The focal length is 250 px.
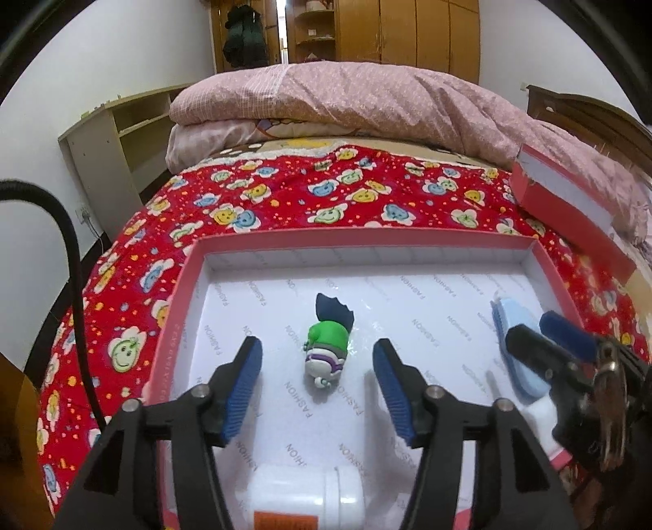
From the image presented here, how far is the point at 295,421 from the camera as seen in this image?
0.12 metres

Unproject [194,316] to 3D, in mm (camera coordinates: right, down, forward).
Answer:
(-78, 24, 148)

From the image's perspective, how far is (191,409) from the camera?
65 mm

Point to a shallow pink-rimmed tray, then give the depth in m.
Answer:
(367,239), 0.163 m

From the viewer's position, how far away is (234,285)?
171mm

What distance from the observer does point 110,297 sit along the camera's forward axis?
0.565ft

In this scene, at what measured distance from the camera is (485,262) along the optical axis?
6.82 inches

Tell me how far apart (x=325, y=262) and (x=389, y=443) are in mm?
122

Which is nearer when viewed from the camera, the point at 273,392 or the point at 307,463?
the point at 307,463

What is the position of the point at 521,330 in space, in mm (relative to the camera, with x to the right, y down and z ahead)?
(112, 28, 100)

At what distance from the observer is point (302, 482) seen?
0.234 feet

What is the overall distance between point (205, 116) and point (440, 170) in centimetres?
55.8

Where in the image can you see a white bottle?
(304, 495)

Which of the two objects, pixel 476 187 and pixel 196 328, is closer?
pixel 196 328

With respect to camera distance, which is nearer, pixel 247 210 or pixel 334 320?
pixel 334 320

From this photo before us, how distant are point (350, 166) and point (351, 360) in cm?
28.1

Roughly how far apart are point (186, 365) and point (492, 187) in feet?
1.50

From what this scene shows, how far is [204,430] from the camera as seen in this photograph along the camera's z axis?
0.06 metres

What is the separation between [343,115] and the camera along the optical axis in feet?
1.56

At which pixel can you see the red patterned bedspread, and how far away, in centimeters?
[285, 204], 26.5 centimeters
